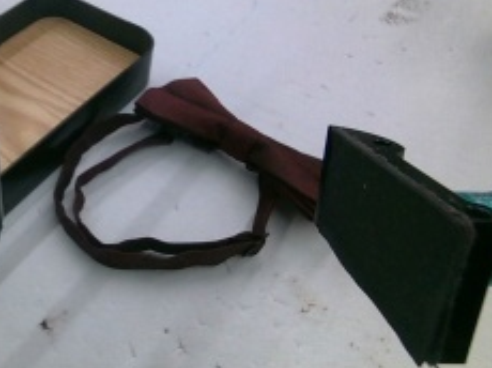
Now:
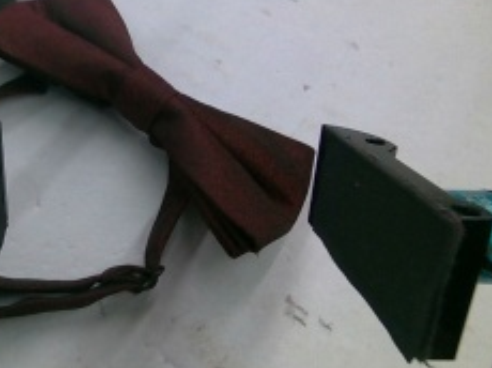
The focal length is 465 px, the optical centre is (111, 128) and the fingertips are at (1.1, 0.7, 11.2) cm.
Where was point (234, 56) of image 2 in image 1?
[290, 121]
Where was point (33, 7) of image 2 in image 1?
[162, 90]
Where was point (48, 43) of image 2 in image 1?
[178, 108]
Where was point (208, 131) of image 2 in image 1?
[286, 154]
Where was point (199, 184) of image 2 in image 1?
[286, 181]
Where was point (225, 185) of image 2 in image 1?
[302, 180]
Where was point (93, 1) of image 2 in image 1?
[197, 87]
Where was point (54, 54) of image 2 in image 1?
[183, 114]
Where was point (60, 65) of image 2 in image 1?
[188, 120]
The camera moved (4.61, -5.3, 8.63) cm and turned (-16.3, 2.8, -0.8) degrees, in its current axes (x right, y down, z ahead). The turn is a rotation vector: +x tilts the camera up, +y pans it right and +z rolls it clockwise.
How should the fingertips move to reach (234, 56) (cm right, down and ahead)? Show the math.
Same point in image 1: (290, 121)
Lens distortion: small
Without the rotation = (290, 121) rotated by (16.3, -2.8, 0.8) degrees = (273, -12)
Shift in y = -12 − 56 = -68 px
Pixels from centre = -12 − 128 = -140 px
Depth = (focal length × move down − pixels from centre × move ahead) ÷ shift = (465 × (-5.3) − (-140) × 8.63) ÷ (-68) = (-2464.5 − (-1208.2)) ÷ (-68) = -1256.3 ÷ (-68) = 18.5 cm
Right of the camera = (x − centre x) × depth ÷ focal length = (234 − 111) × 18.5 ÷ 465 = 4.9 cm
Down from the camera = (y − centre y) × depth ÷ focal length = (56 − 128) × 18.5 ÷ 465 = -2.9 cm
From the fingertips = (right, down, depth) − fingertips = (4.9, -2.9, 18.5) − (1.1, 0.7, 11.2) = (3.8, -3.6, 7.3) cm
Would the fingertips close on that exact spot? no
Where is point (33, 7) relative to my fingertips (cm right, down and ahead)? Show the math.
Same point in image 1: (162, 90)
Lens distortion: small
Without the rotation = (162, 90) rotated by (16.3, -2.8, 0.8) degrees = (143, -49)
Shift in x = 143 − 33 = 110 px
Pixels from centre = 143 − 111 = 32 px
Depth = (focal length × move right − pixels from centre × move ahead) ÷ shift = (465 × 4.61 − 32 × 8.63) ÷ 110 = (2143.65 − 276.16) ÷ 110 = 1867.49 ÷ 110 = 17.0 cm
Right of the camera = (x − centre x) × depth ÷ focal length = (33 − 111) × 17.0 ÷ 465 = -2.9 cm
Down from the camera = (y − centre y) × depth ÷ focal length = (7 − 128) × 17.0 ÷ 465 = -4.4 cm
From the fingertips = (right, down, depth) − fingertips = (-2.9, -4.4, 17.0) − (1.1, 0.7, 11.2) = (-4.0, -5.1, 5.8) cm
Would the fingertips close on that exact spot? no
